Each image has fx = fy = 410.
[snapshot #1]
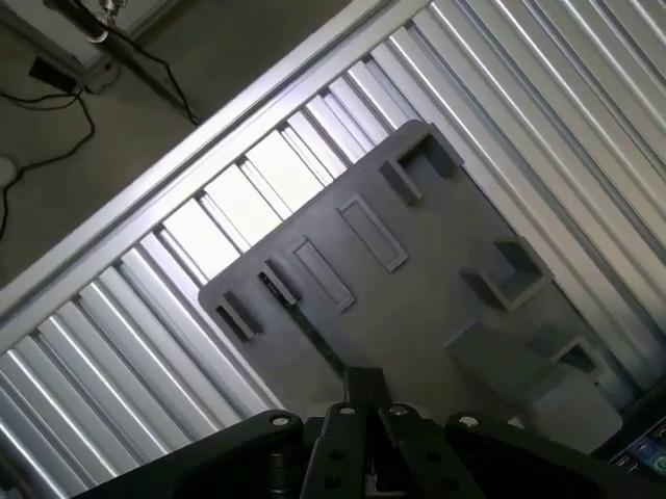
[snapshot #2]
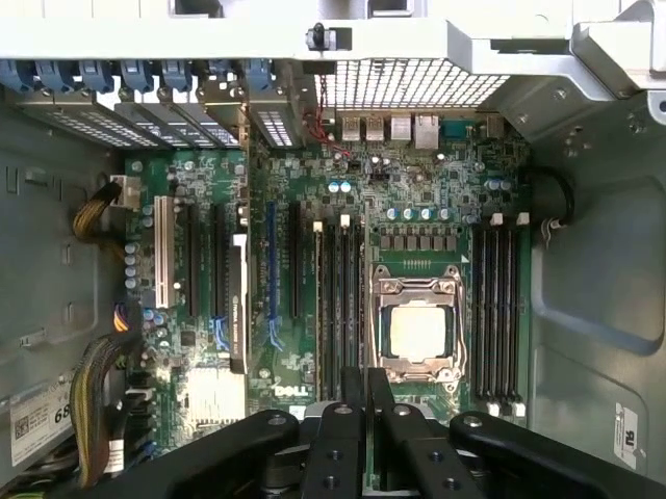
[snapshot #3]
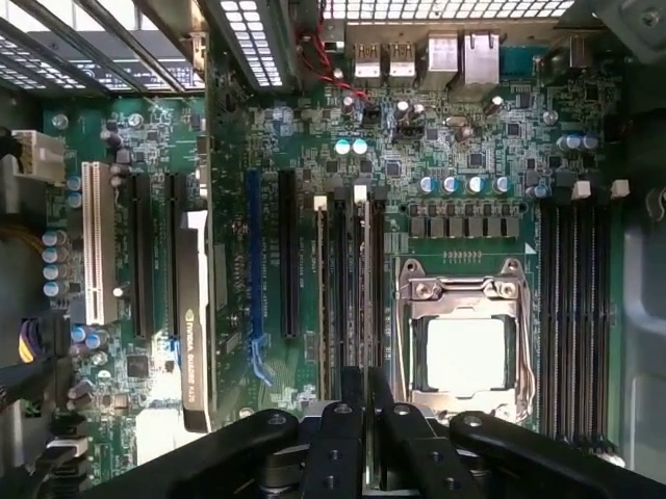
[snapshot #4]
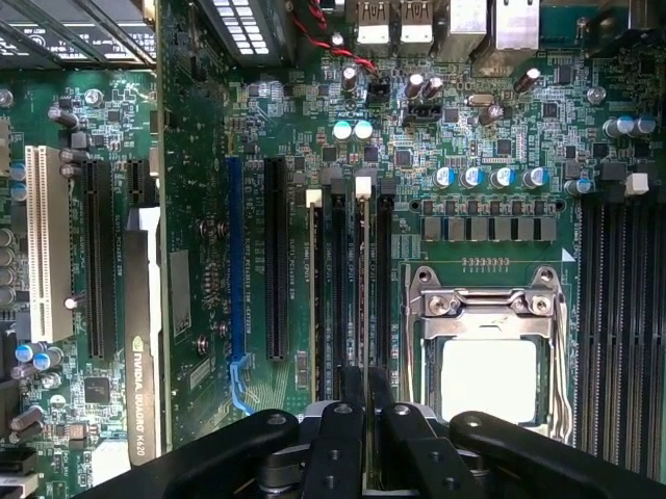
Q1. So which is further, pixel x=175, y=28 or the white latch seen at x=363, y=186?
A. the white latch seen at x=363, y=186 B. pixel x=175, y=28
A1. A. the white latch seen at x=363, y=186

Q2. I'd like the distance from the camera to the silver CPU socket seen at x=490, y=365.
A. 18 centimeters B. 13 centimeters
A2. A. 18 centimeters

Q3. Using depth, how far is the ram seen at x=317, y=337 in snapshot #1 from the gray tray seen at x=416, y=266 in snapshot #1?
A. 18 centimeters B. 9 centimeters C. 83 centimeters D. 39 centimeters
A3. B. 9 centimeters

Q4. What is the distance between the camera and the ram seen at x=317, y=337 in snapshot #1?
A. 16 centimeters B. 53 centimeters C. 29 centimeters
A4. C. 29 centimeters

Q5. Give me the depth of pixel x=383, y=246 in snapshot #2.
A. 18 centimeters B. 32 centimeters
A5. B. 32 centimeters

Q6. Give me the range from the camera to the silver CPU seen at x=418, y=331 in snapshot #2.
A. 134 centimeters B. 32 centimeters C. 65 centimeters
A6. B. 32 centimeters

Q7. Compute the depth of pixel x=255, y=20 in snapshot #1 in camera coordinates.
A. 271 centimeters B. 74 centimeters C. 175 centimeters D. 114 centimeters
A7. D. 114 centimeters

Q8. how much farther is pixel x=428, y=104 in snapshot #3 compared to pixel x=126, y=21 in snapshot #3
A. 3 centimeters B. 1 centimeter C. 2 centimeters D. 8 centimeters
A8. D. 8 centimeters

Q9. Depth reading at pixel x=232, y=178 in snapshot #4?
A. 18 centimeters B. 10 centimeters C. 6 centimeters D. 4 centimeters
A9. A. 18 centimeters

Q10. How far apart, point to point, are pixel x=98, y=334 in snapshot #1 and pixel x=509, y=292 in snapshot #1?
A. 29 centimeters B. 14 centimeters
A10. A. 29 centimeters

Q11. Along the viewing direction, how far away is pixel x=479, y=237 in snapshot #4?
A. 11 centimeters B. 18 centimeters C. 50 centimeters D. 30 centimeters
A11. B. 18 centimeters

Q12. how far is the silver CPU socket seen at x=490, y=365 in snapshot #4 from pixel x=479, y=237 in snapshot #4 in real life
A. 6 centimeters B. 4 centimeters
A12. A. 6 centimeters

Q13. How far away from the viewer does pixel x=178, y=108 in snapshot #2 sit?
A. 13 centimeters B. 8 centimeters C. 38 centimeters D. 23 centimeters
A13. D. 23 centimeters

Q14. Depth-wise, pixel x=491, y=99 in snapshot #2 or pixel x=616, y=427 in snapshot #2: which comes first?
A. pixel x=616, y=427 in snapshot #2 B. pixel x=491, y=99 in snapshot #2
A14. A. pixel x=616, y=427 in snapshot #2

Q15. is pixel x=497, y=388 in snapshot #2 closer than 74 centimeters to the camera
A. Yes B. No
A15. A. Yes

